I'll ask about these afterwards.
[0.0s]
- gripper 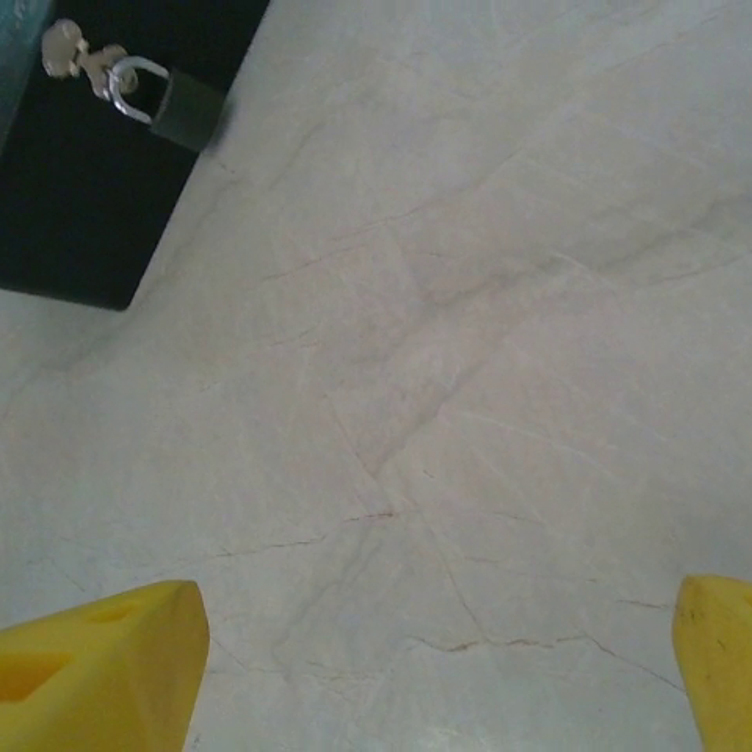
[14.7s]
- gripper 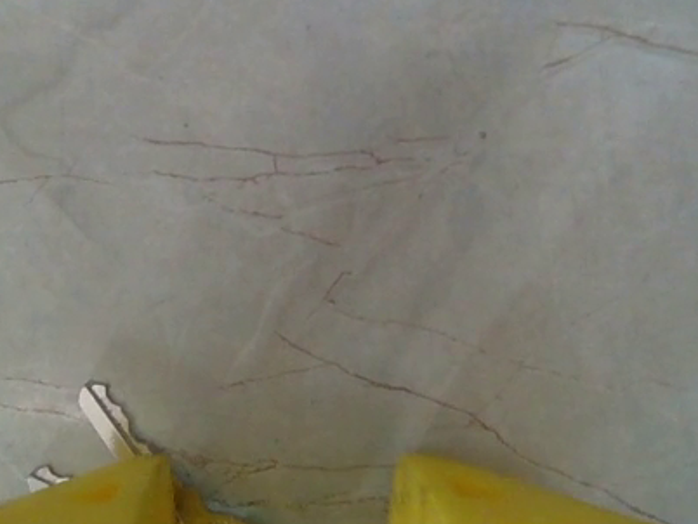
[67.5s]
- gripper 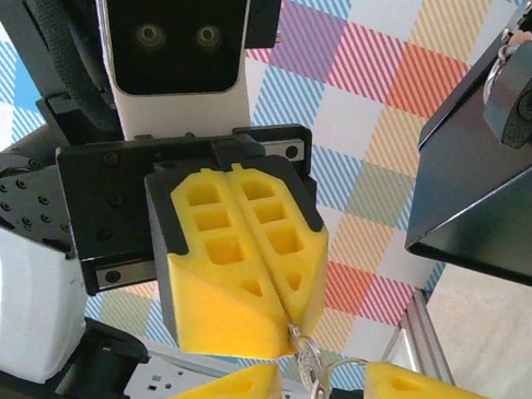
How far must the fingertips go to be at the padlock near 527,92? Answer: About 114 mm
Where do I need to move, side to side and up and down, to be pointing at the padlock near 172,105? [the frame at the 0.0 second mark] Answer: 123 mm left; 61 mm up
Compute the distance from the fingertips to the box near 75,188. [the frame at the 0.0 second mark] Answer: About 291 mm
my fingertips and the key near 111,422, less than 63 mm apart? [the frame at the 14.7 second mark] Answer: Yes
